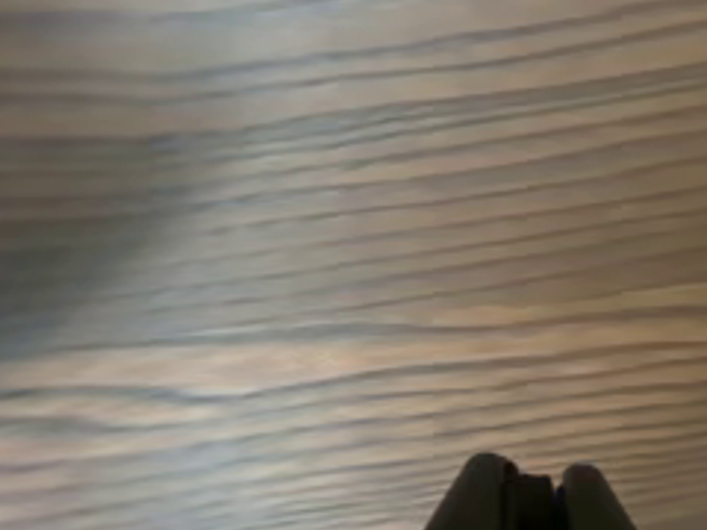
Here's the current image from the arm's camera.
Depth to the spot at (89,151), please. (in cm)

17.0 cm.

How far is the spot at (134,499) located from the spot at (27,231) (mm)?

60 mm.

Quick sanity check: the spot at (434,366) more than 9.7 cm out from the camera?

Yes.

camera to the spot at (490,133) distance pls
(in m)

0.193 m.

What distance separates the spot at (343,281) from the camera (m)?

0.196 m.

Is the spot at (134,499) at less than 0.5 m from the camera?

Yes.

